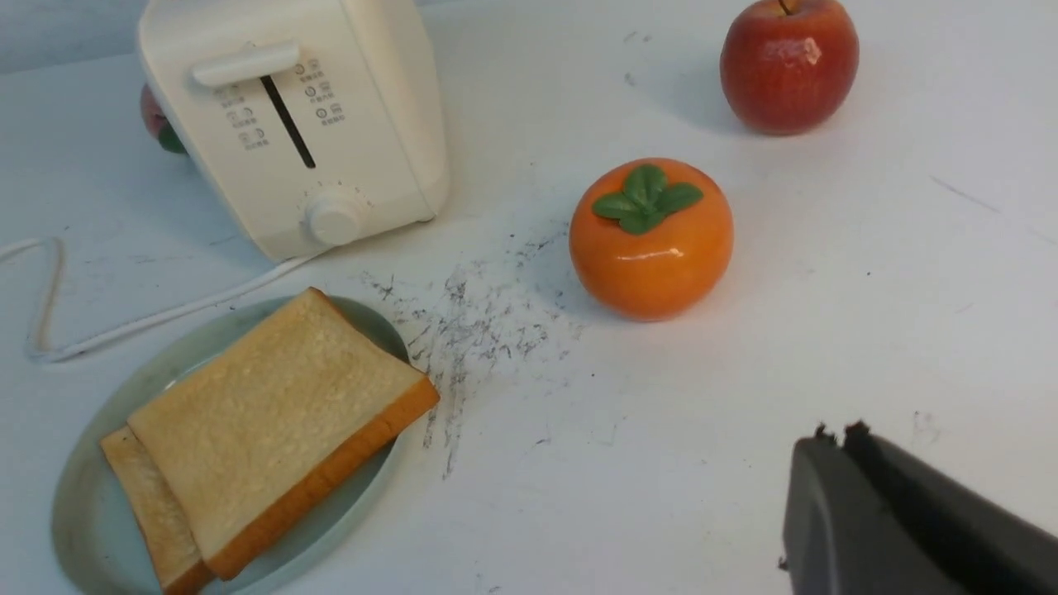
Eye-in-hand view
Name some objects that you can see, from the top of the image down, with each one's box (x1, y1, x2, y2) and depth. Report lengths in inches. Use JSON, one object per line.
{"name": "red apple", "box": [720, 0, 859, 135], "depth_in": 16.4}
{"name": "white toaster", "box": [137, 0, 450, 261], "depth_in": 16.2}
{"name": "red apple", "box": [140, 84, 168, 140], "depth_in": 24.3}
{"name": "orange persimmon", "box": [569, 158, 734, 321], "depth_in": 13.5}
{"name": "bread slice", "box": [128, 288, 439, 580], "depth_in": 13.5}
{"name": "light green plate", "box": [51, 298, 408, 595], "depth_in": 14.2}
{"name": "bread slice", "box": [100, 426, 213, 595], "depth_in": 12.5}

